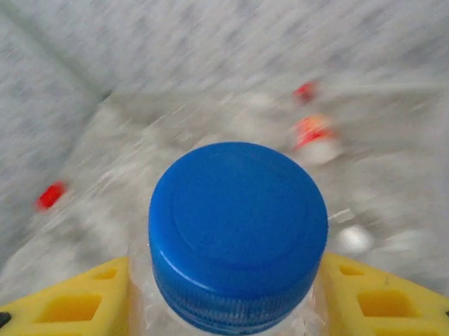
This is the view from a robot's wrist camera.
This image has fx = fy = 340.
is the blue cap thinner than 0.071 m across
Reply YES or NO.
YES.
Depth to the blue cap, please. (Unit: m) A rough figure will do.
0.07
